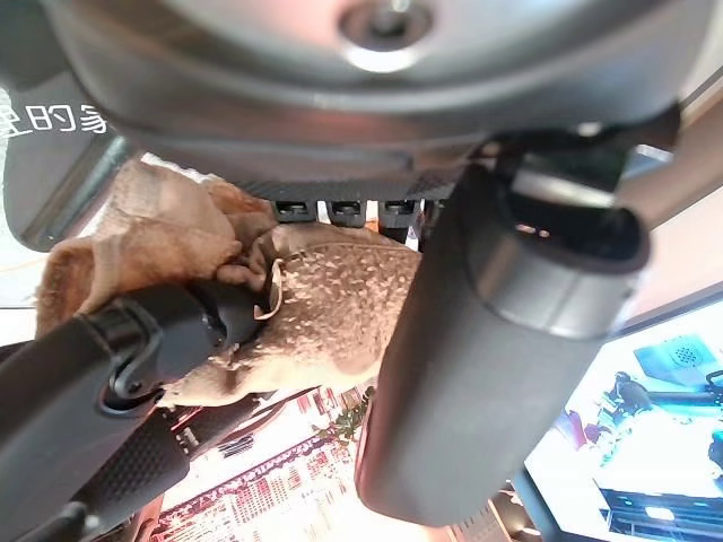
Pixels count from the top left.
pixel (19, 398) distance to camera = 0.095 metres
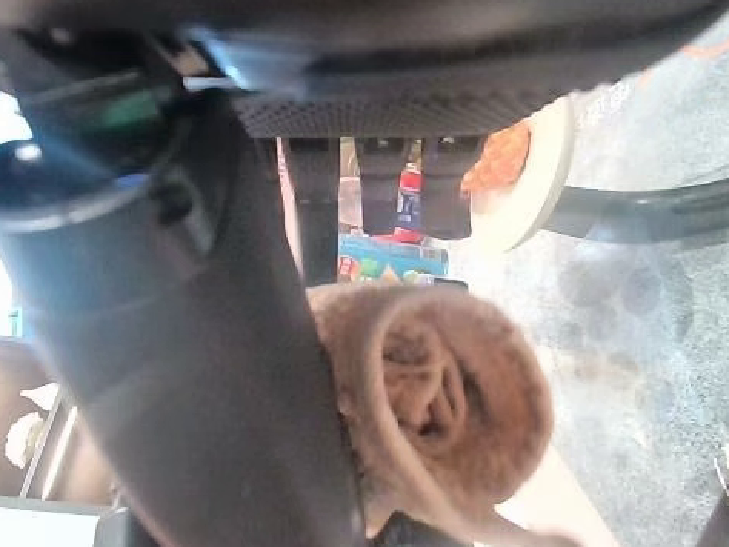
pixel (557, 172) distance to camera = 0.447 metres
